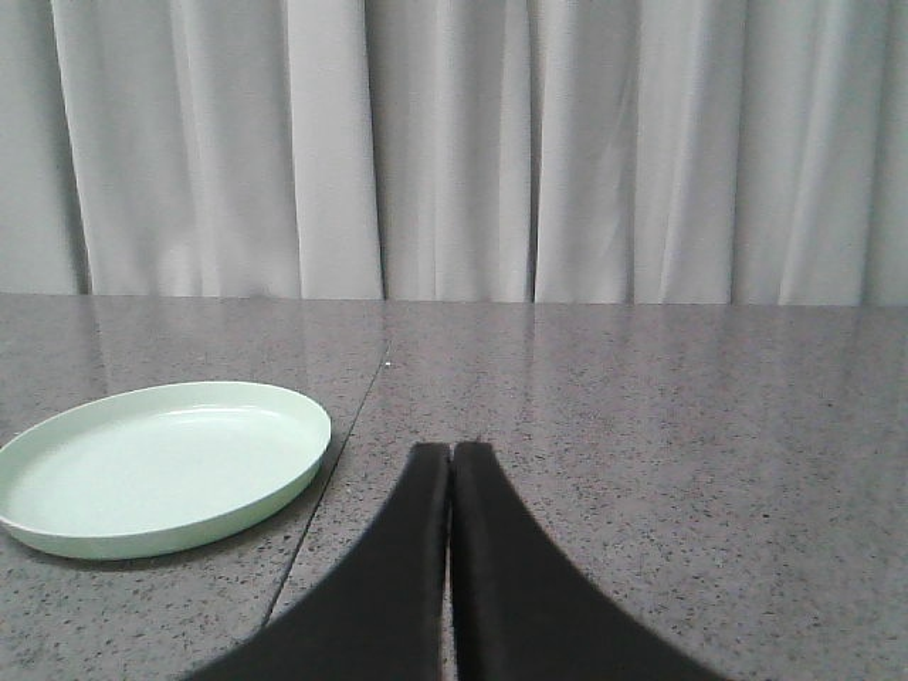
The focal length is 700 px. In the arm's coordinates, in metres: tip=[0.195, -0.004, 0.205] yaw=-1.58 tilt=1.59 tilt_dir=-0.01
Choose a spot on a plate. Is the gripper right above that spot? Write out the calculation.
Plate: at (161, 466)
Going straight down, the gripper lands: below the picture
Gap right in the picture ≈ -0.175 m
Gap up in the picture ≈ 0.269 m
Picture right, in the arm's axes = (cos(yaw), sin(yaw)) = (cos(-1.58), sin(-1.58)) = (-0.009, -1.000)
Picture up, in the arm's axes = (-sin(yaw), cos(yaw)) = (1.000, -0.009)
Move = gap right · picture right + gap up · picture up = -0.175 · (-0.009, -1.000) + 0.269 · (1.000, -0.009) = (0.271, 0.173) m
New position = tip + move = (0.195, -0.004) + (0.271, 0.173) = (0.466, 0.169) m
Length of the move = √(0.271² + 0.173²) = 0.322 m
Lined up (within 0.02 m)? 0.322 ≥ 0.02, so no
